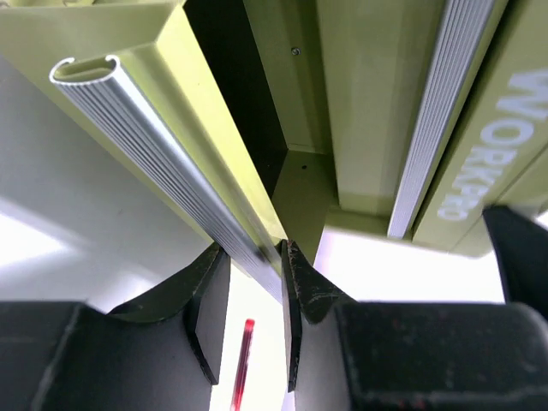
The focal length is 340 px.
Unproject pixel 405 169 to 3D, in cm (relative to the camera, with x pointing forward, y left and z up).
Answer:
(17.9, -7.4, 2.1)

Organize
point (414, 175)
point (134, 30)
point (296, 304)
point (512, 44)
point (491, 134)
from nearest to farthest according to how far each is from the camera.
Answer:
point (134, 30) → point (296, 304) → point (512, 44) → point (491, 134) → point (414, 175)

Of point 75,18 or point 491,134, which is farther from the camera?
point 491,134

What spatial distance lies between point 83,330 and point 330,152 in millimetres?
281

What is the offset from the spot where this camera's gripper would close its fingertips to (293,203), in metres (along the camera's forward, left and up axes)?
(0.152, -0.028, 0.022)

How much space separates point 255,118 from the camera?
0.756 ft

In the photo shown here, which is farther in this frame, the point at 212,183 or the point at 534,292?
the point at 534,292

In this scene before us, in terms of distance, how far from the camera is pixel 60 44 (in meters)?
0.063

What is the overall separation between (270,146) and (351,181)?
0.071 meters

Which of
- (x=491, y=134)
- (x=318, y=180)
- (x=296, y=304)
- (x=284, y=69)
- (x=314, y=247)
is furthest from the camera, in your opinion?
(x=318, y=180)

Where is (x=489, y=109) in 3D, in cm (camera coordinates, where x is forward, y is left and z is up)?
(12.3, -8.2, 3.7)

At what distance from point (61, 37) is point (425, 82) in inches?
4.65

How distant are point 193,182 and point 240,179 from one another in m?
0.013

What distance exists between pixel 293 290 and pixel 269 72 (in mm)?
184

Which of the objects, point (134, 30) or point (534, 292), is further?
point (534, 292)

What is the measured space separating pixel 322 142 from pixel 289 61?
3.46 inches

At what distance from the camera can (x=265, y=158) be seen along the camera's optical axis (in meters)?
0.265

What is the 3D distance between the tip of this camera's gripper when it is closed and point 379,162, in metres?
0.101

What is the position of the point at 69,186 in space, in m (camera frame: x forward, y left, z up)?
(0.134, 0.080, 0.009)

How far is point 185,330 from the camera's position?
0.071 metres

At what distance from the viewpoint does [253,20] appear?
19.5cm

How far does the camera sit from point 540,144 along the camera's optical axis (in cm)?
13.1

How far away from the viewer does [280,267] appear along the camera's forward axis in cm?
14.6

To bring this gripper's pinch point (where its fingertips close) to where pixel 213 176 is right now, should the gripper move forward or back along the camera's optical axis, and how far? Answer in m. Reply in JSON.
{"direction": "back", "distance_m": 0.067}

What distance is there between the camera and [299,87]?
23.8 centimetres

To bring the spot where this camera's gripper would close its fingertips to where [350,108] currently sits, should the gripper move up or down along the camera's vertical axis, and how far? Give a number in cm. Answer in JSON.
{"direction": "up", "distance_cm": 6.7}

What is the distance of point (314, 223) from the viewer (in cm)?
29.3
